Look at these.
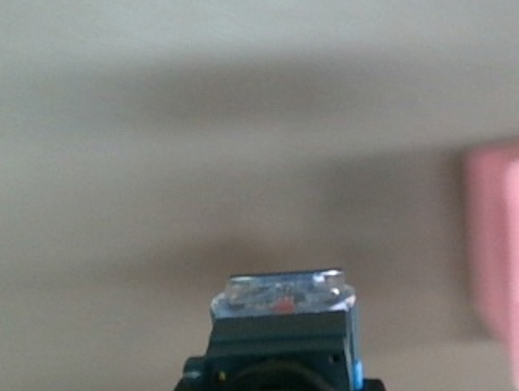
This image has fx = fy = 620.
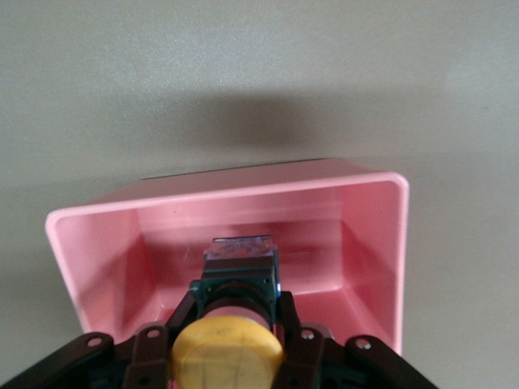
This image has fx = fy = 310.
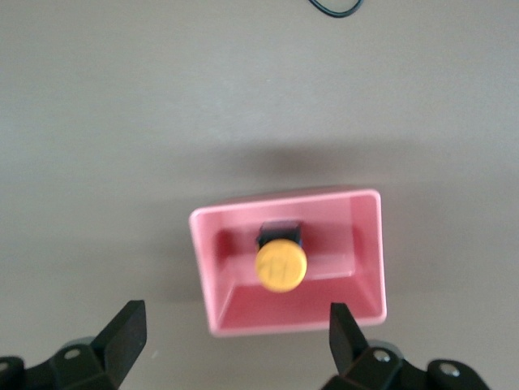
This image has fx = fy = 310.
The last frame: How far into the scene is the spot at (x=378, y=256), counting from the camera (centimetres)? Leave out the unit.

25.6

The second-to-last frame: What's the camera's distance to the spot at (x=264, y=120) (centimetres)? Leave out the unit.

18.2

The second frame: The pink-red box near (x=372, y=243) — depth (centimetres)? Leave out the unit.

16.2

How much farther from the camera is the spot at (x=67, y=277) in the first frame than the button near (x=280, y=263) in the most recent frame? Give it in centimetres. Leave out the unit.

7.4

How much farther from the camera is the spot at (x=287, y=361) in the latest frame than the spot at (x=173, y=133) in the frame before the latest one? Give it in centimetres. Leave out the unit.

16.2

